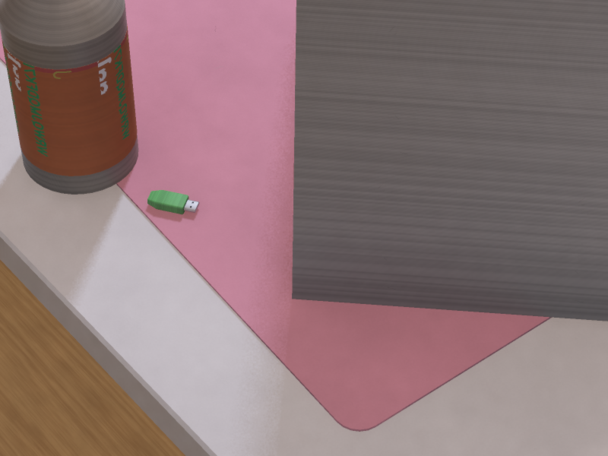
What distance is point (x=556, y=304) from the camera at in inches? roughly 30.7 inches
Answer this for the image: the plug at (x=172, y=201) closer to the camera than point (x=329, y=110)? Reply YES or NO. NO
From this vantage point, how far off is point (x=384, y=233) in inches? roughly 29.6 inches
